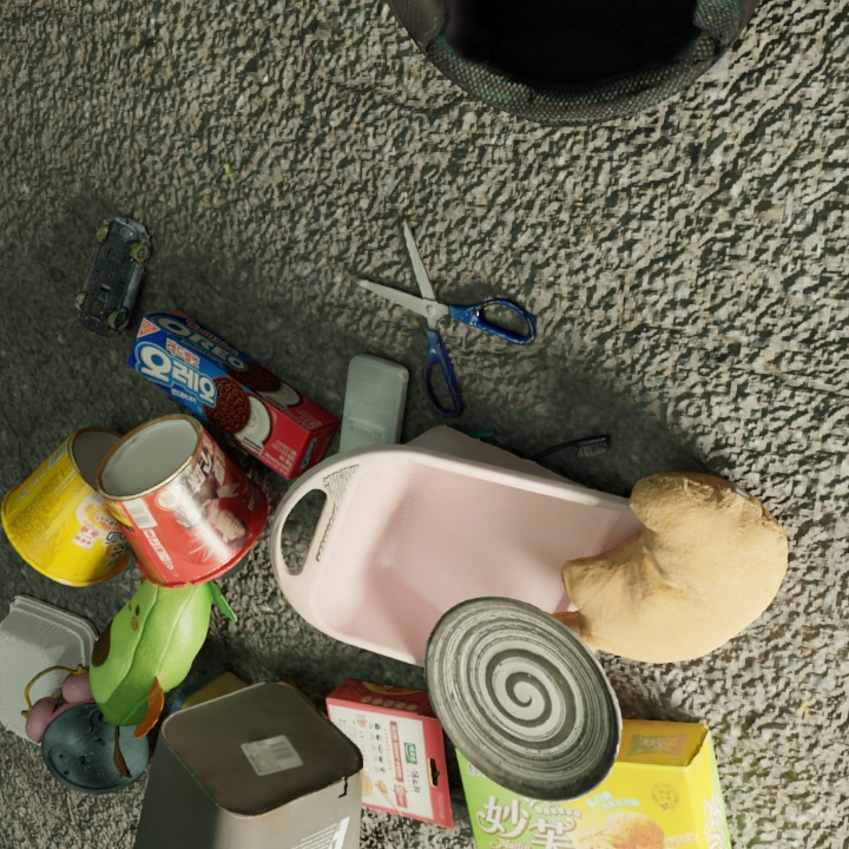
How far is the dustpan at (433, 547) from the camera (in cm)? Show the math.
Edge pixels: (303, 620), (626, 499)
Real size ≈ 27.9 cm
Apparent size = sqrt((626 - 303)^2 + (620 - 499)^2) = 345 px
Focal length ≈ 1080 px
Depth = focal length * real size / apparent size = 1080 * 27.9 / 345 = 87.3 cm
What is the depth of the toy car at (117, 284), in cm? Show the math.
Edge pixels: (131, 218), (95, 334)
Real size ≈ 11.8 cm
Apparent size = sqrt((131 - 95)^2 + (334 - 218)^2) = 121 px
Depth = focal length * real size / apparent size = 1080 * 11.8 / 121 = 105.3 cm
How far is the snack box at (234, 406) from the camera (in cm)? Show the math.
Edge pixels: (139, 327), (323, 458)
Real size ≈ 21.0 cm
Apparent size = sqrt((323 - 139)^2 + (458 - 327)^2) = 226 px
Depth = focal length * real size / apparent size = 1080 * 21.0 / 226 = 100.4 cm
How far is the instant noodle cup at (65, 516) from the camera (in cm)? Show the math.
Edge pixels: (80, 428), (79, 586)
Real size ≈ 16.0 cm
Apparent size = sqrt((80 - 79)^2 + (586 - 428)^2) = 158 px
Depth = focal length * real size / apparent size = 1080 * 16.0 / 158 = 109.4 cm
